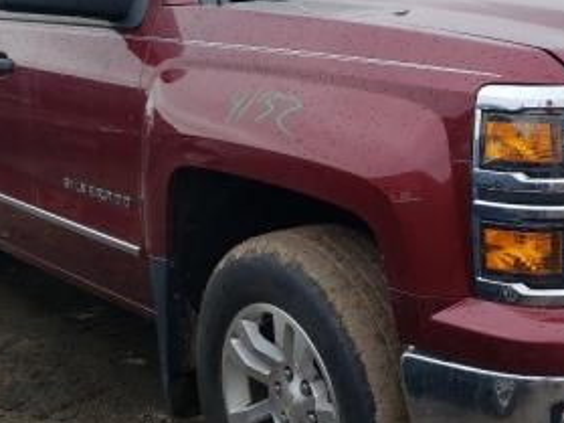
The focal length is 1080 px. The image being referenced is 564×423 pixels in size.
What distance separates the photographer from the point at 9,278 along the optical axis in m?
5.87

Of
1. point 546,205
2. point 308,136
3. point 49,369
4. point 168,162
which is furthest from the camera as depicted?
point 49,369

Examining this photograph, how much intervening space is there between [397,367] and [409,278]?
25cm

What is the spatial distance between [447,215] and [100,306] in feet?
10.9

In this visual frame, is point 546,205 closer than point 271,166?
Yes

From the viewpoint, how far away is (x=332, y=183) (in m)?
2.37

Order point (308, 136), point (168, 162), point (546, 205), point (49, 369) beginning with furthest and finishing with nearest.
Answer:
point (49, 369)
point (168, 162)
point (308, 136)
point (546, 205)

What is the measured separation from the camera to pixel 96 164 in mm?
3397

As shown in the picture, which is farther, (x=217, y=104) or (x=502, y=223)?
(x=217, y=104)

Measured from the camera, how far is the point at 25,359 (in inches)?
181

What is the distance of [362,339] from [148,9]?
4.14 feet

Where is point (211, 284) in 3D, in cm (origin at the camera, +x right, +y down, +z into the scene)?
(-18, 19, 283)

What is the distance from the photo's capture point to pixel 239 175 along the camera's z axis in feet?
8.85

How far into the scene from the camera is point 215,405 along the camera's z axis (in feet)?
9.66

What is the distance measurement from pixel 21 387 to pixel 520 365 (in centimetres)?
271

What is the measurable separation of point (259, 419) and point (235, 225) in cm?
56

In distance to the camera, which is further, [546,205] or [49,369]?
[49,369]

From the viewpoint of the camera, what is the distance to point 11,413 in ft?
13.3

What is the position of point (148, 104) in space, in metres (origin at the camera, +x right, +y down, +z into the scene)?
(-0.36, -0.29, 3.05)

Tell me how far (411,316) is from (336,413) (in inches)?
15.1

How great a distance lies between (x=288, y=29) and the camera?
2664 mm

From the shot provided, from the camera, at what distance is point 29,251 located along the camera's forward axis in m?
4.15

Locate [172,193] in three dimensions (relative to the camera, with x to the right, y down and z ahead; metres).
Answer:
(-0.29, -0.05, 3.00)
